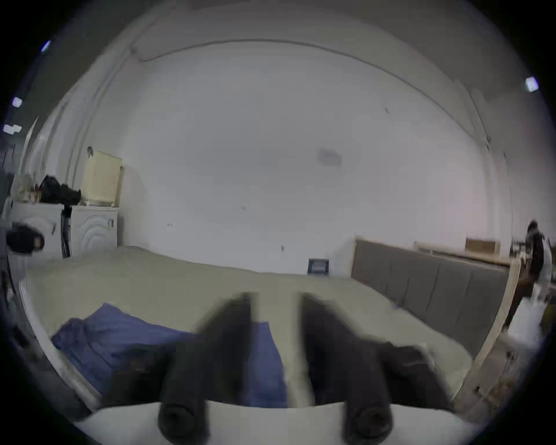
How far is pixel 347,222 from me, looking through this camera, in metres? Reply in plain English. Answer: Roughly 1.3 m from the viewpoint.
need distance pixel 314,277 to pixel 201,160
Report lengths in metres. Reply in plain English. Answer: Around 1.3 m.
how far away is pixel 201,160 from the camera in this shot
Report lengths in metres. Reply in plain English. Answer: I'd estimate 1.2 m.
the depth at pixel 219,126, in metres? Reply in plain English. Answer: Somewhere near 1.2 m.
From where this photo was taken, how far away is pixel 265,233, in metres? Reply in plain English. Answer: I'd say 1.3 m.
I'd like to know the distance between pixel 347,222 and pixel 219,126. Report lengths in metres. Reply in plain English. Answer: I get 1.4 m.
